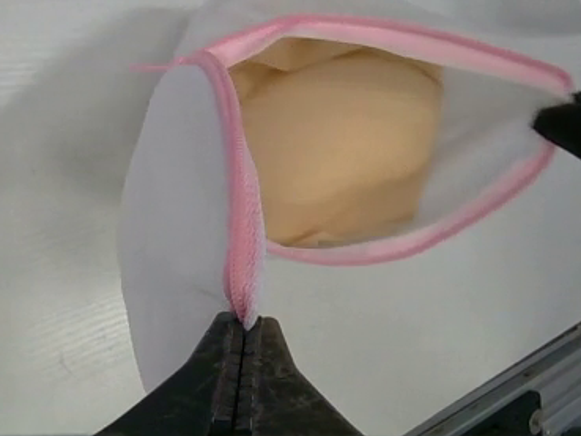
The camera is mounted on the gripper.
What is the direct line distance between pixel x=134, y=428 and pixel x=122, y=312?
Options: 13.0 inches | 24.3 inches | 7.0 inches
13.0 inches
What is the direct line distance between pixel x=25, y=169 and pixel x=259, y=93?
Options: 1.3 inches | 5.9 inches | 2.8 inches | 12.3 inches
5.9 inches
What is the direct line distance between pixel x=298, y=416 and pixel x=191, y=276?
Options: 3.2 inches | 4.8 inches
3.2 inches
